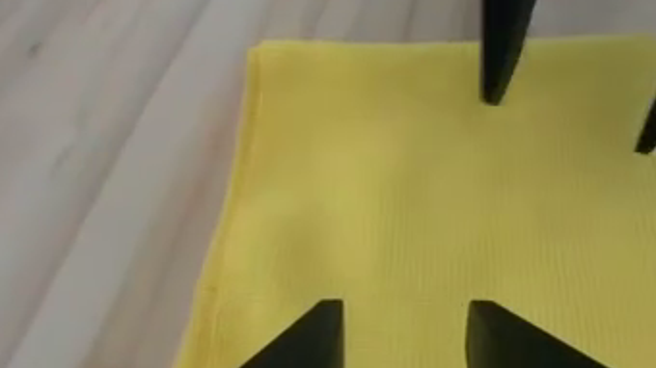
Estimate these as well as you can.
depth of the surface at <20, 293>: 20.1 cm
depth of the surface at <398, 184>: 21.2 cm
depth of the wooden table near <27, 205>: 22.5 cm
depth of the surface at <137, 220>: 21.5 cm
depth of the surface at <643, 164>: 20.5 cm
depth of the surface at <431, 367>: 17.0 cm
